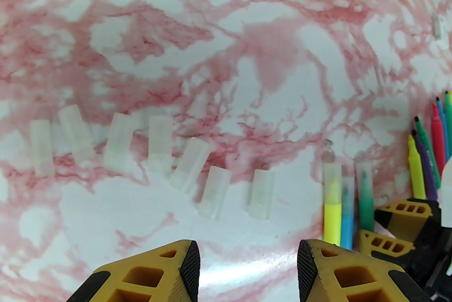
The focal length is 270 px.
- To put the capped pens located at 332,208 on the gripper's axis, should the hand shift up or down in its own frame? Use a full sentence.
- In the gripper frame, pointing straight at the capped pens located at 332,208 requires the gripper to move down.
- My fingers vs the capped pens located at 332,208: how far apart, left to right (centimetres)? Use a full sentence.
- The side offset from the fingertips to the capped pens located at 332,208 works out to 8.1 cm to the right.
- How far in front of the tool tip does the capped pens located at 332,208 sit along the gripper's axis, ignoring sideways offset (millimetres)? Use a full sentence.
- Only counting the approach direction, the capped pens located at 332,208 is forward of the fingertip plane by 90 mm.
